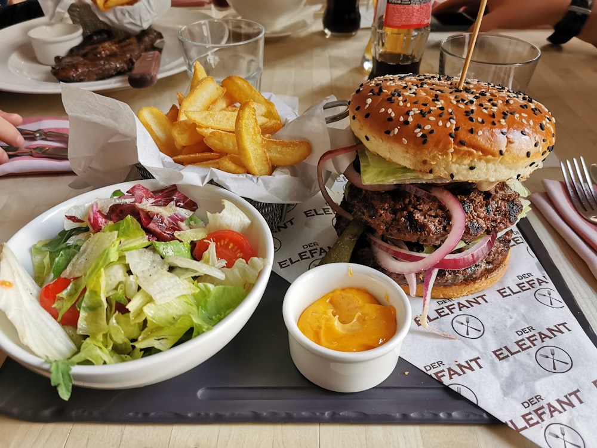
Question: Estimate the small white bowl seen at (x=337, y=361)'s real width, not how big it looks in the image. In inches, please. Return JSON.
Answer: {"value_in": 2.6}

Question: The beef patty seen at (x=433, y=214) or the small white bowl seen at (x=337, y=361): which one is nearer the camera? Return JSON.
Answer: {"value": "small white bowl"}

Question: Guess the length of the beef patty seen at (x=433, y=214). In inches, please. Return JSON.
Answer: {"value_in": 4.2}

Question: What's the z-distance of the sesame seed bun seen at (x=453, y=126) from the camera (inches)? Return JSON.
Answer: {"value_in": 13.7}

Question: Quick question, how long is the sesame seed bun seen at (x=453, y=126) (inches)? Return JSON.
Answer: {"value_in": 4.5}

